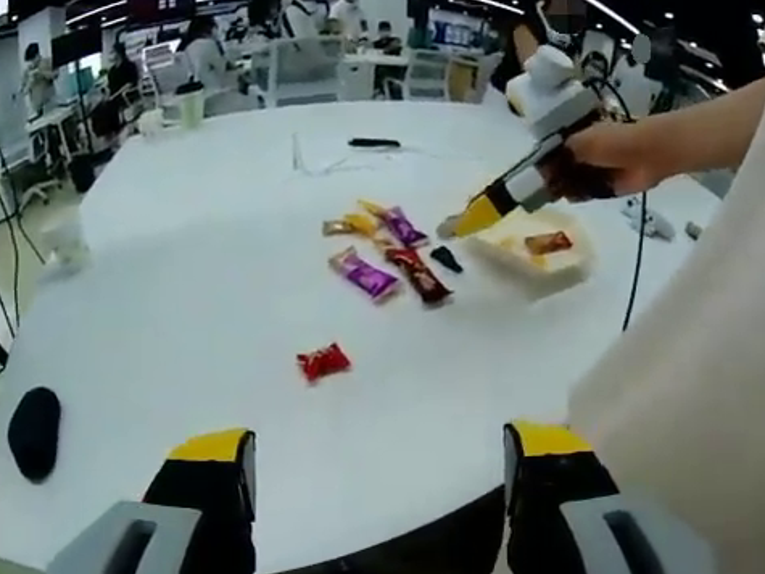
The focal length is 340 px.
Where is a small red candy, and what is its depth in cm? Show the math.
Location: (321, 363)
Opposite edges: (301, 370), (343, 354)
Span in the image = sqrt((343 - 301)^2 + (370 - 354)^2) = 45 px
True span ≈ 3.5 cm
Depth = focal length * true span / span in the image = 340 * 3.5 / 45 = 26.4 cm
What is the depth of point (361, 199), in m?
0.430
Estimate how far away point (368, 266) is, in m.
0.336
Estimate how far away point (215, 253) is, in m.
0.341
